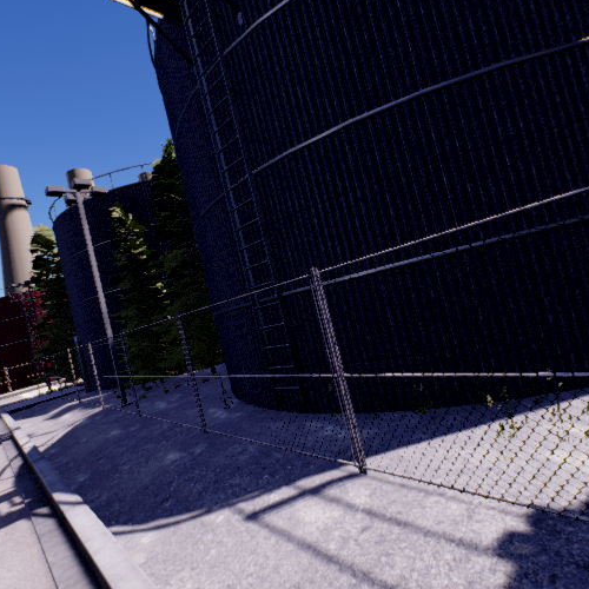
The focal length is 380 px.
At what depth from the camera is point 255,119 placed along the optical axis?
9.01 metres

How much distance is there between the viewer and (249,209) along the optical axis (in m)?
9.58

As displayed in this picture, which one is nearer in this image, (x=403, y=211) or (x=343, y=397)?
(x=343, y=397)

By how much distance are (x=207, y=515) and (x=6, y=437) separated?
50.6ft

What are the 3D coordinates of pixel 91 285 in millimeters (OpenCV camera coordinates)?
(-13248, -600, 24367)

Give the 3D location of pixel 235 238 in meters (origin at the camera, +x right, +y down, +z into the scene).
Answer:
(-1.63, -1.54, 10.26)

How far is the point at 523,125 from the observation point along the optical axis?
6.89 metres

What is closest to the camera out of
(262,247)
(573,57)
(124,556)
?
(124,556)

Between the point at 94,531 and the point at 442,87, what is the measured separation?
9.48m

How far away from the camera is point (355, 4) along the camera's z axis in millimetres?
7538

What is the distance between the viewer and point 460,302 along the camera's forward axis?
727cm

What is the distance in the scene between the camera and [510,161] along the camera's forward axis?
22.8 ft

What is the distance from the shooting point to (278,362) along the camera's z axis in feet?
32.0

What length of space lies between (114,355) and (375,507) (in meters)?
15.0

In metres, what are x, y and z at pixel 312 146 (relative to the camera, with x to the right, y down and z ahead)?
(0.40, -3.25, 8.22)

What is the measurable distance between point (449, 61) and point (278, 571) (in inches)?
341

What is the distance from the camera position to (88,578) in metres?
4.81

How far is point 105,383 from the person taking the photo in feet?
81.0

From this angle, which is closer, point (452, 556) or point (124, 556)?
point (452, 556)

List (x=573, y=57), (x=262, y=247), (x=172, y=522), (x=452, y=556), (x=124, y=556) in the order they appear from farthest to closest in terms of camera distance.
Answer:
1. (x=262, y=247)
2. (x=573, y=57)
3. (x=172, y=522)
4. (x=124, y=556)
5. (x=452, y=556)

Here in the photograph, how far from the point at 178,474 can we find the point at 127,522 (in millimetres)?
1175

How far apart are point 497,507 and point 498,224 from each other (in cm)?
485

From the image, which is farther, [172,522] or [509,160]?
[509,160]
